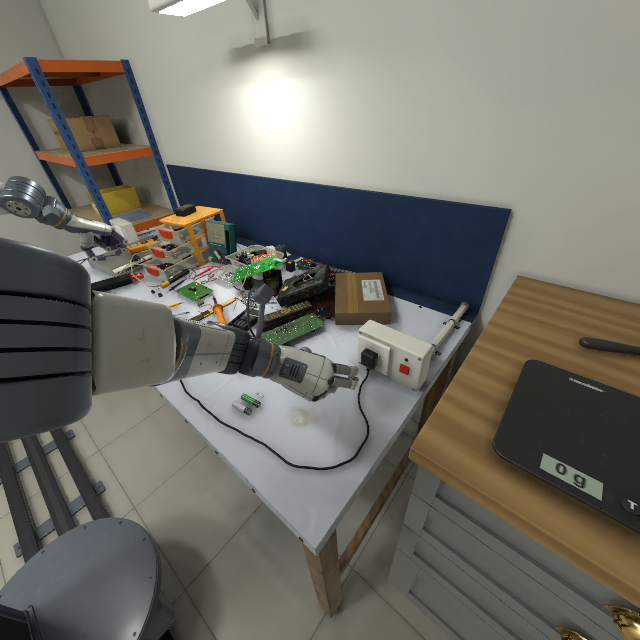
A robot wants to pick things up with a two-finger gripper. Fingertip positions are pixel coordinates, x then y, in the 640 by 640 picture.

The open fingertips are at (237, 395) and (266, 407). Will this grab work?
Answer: Yes

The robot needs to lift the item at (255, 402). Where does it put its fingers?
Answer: [[239, 396], [263, 407]]

